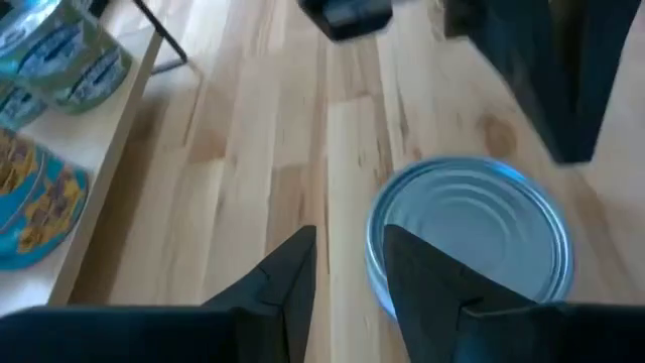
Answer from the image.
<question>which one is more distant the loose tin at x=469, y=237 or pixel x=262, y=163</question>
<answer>Pixel x=262, y=163.</answer>
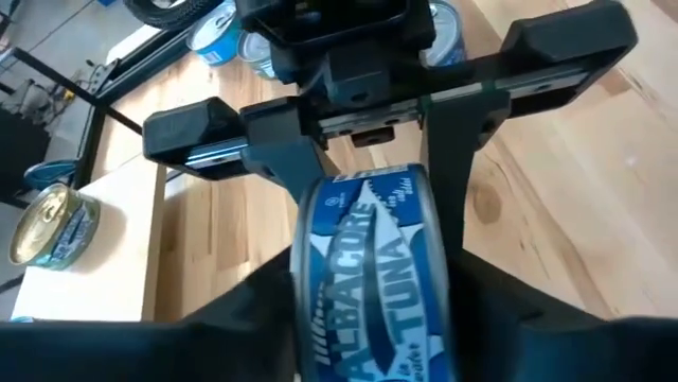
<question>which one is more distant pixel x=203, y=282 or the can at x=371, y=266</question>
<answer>Pixel x=203, y=282.</answer>
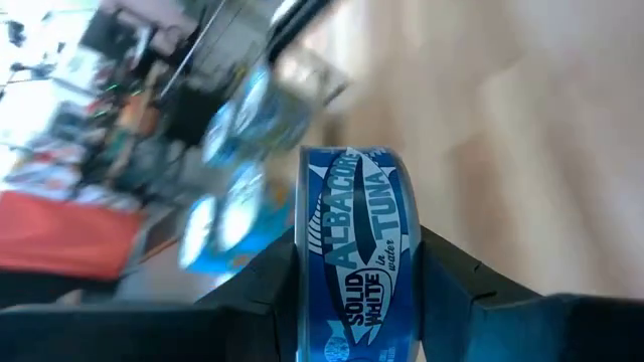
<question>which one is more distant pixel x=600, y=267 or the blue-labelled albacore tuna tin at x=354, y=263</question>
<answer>Pixel x=600, y=267.</answer>
